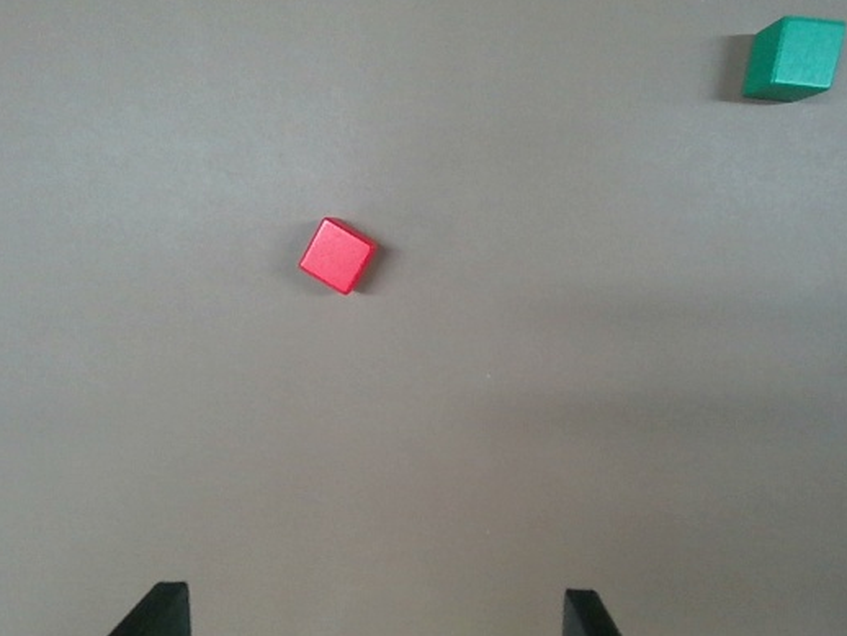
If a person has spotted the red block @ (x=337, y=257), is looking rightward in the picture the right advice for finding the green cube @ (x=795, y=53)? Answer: Yes
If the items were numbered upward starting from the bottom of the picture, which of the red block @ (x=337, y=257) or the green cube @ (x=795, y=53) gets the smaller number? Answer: The red block
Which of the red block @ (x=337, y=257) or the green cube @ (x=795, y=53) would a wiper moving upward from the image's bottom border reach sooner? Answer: The red block
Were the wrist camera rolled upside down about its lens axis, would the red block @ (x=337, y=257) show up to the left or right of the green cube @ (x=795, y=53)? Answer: Right
